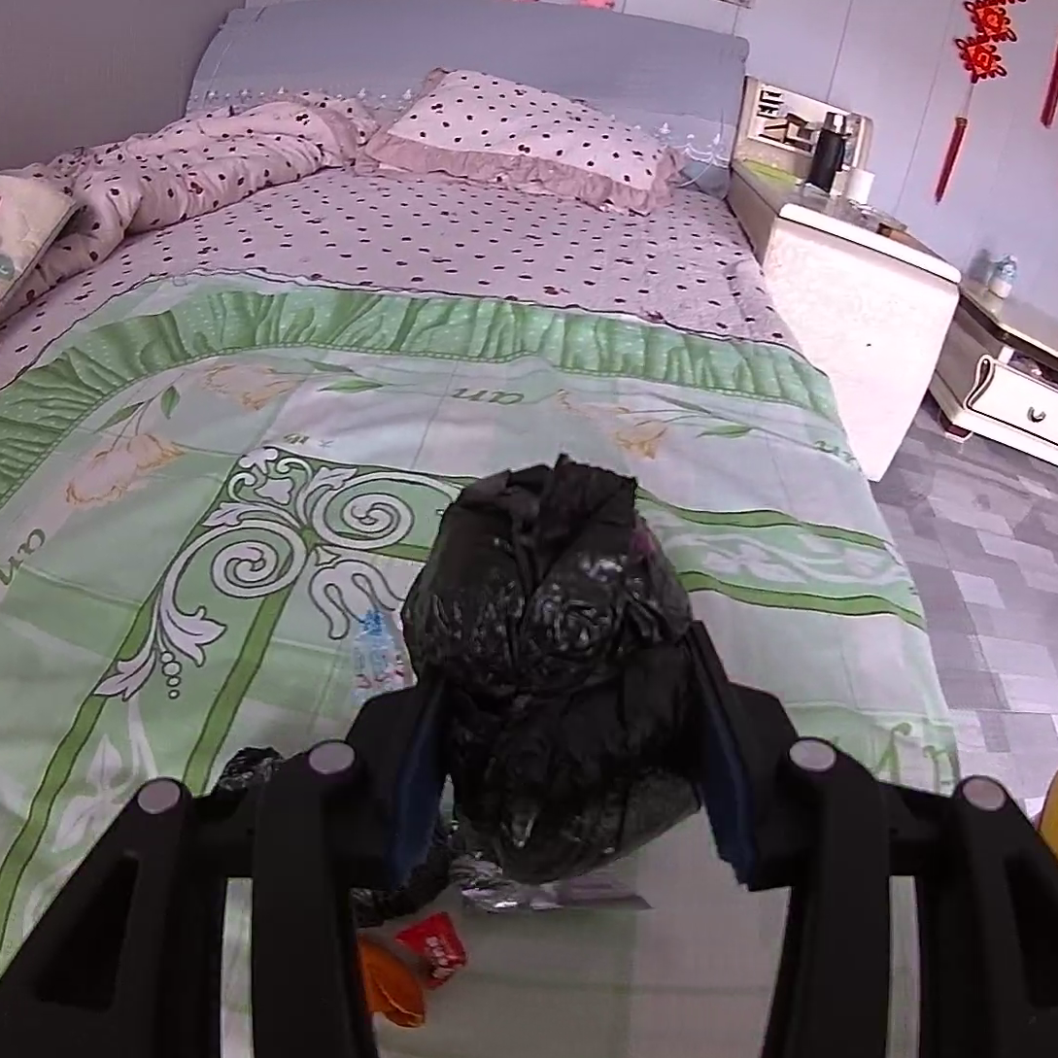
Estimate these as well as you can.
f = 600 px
Input: How wide do my fingers need to spread to hold the black plastic bag at 549,608? Give it in inches. Just the number.
Output: 1.7
Input: Let me know the depth of the black plastic bag at 549,608. Give it in inches. Just the number.
Output: 3.7
Input: Depth reading at the white nightstand at 868,301? Give it in inches. Just the number.
Output: 42.6
